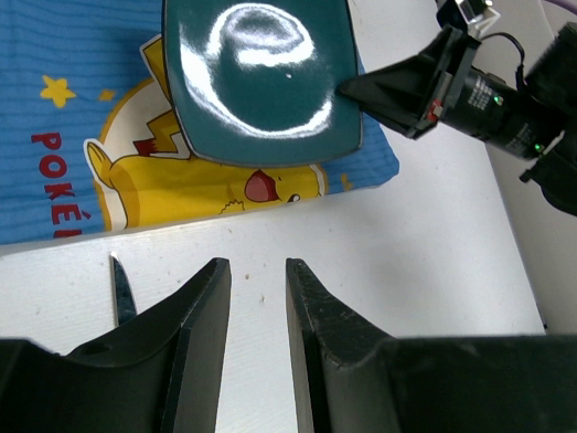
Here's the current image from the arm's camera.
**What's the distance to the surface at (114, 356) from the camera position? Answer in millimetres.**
66 mm.

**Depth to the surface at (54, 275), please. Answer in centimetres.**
Around 31.2 cm.

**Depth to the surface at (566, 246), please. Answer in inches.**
The camera is 30.3 in from the surface at (566, 246).

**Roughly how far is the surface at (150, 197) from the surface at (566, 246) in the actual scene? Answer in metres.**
It's about 0.734 m.

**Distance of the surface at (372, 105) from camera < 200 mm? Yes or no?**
no

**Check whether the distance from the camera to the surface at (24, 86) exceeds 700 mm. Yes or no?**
no

